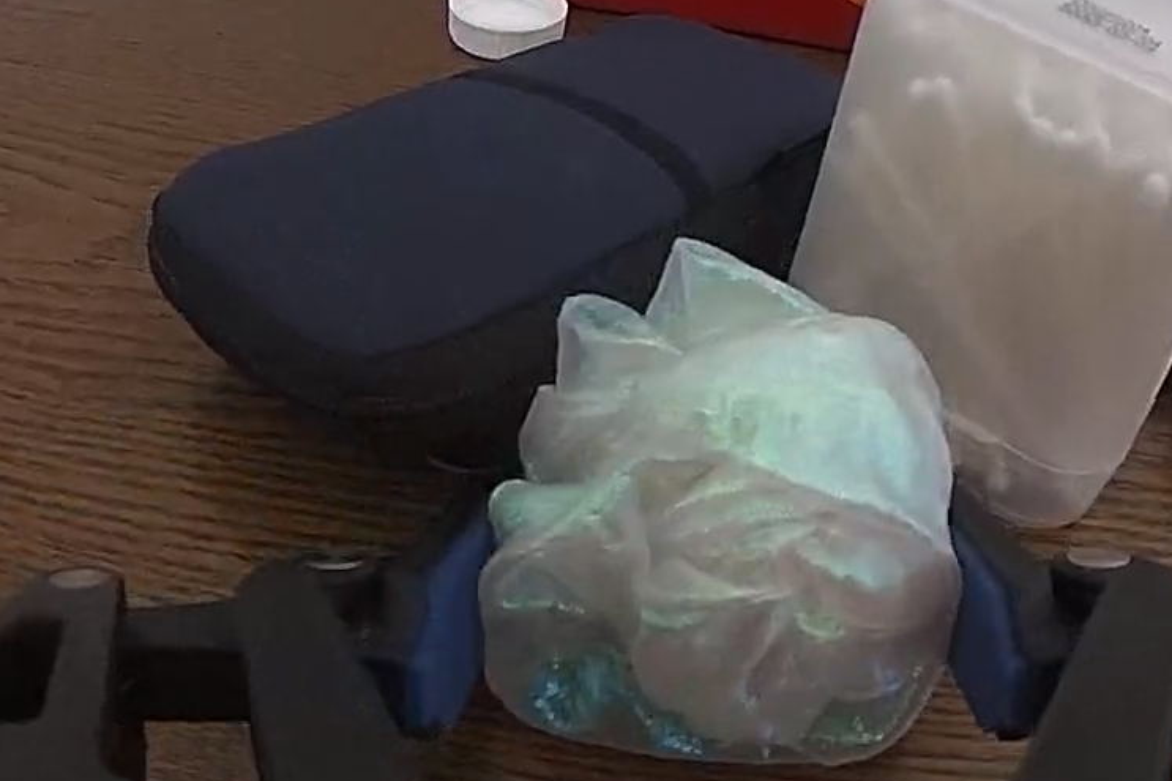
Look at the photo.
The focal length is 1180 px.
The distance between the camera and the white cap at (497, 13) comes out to 28.5cm.
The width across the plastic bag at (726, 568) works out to 4.6cm.
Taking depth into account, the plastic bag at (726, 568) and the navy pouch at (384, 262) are 7.3cm apart.
